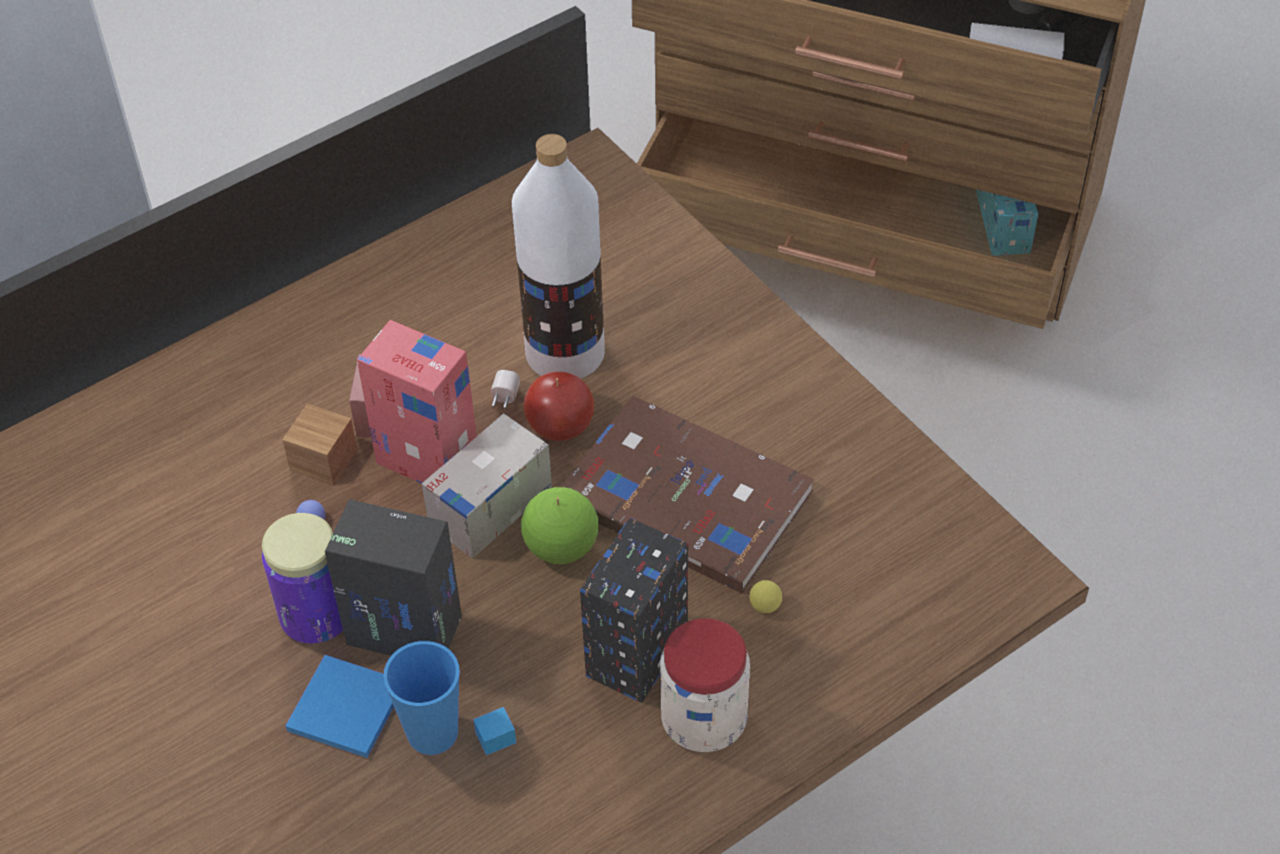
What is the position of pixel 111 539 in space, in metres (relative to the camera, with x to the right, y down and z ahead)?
(-0.547, 0.116, 2.080)

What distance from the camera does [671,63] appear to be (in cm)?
319.8

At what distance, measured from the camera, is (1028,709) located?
2864 millimetres

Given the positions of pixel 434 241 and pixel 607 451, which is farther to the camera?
pixel 434 241

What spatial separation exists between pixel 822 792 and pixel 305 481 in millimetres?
1004

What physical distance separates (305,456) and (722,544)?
0.445 m

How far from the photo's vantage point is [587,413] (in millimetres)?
2120

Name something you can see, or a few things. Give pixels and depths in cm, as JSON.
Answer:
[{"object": "bottle", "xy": [559, 264], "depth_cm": 206.1}, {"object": "tile", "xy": [343, 707], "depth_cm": 193.9}]

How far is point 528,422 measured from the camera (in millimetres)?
2135

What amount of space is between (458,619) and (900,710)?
1.456 ft

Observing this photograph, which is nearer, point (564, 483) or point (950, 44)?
point (564, 483)

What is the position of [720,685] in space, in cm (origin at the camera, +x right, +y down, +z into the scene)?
(7.3, 23.4, 182.5)

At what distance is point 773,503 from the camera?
81.55 inches

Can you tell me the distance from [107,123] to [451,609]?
0.958 meters

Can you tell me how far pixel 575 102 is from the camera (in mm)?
2457

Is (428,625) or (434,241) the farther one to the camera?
(434,241)

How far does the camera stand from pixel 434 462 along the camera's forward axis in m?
2.074

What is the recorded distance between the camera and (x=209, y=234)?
2221 millimetres
